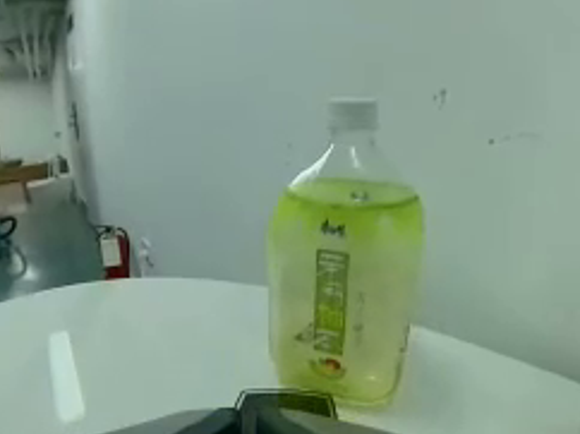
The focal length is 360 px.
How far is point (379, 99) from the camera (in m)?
0.378
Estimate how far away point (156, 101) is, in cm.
102.8
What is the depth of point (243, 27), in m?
0.576
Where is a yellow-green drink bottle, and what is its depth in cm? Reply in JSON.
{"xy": [348, 274], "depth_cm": 20.4}
